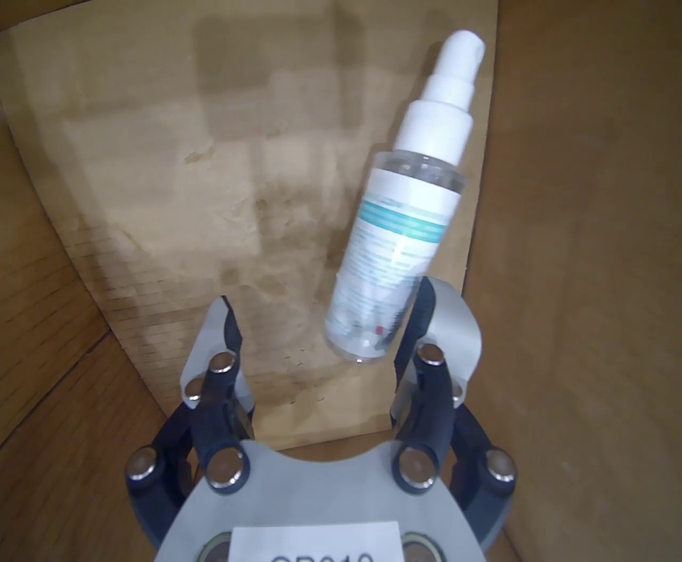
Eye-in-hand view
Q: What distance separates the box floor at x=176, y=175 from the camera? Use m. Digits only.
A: 0.113
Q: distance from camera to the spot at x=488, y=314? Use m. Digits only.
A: 0.149
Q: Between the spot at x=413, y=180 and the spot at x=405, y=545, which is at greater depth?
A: spot at x=413, y=180
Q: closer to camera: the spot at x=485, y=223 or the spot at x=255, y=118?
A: spot at x=255, y=118
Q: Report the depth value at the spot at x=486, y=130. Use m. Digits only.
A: 0.122
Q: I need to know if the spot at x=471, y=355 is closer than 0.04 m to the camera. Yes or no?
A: no
